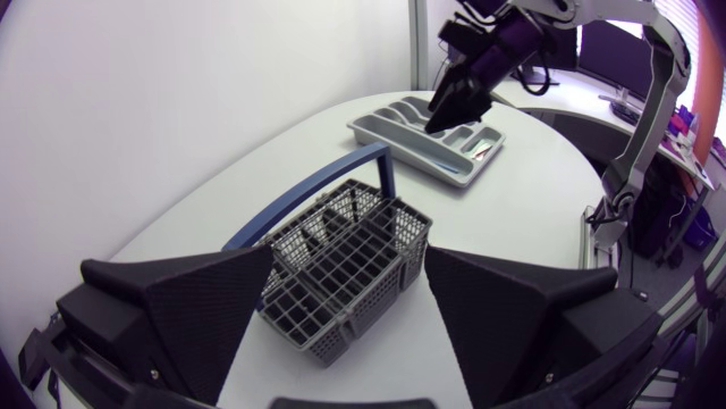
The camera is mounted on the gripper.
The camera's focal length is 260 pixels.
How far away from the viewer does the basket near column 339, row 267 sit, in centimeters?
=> The camera is 27.0 cm from the basket near column 339, row 267.
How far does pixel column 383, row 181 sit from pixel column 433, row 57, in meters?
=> Roughly 1.417 m in a straight line.
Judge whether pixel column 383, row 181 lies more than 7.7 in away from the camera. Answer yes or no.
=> yes
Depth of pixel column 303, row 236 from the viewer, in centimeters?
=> It's 32.7 cm away.
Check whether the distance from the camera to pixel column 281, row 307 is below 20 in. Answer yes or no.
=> yes
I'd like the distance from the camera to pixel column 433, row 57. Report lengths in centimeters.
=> I'd say 140.7 cm.
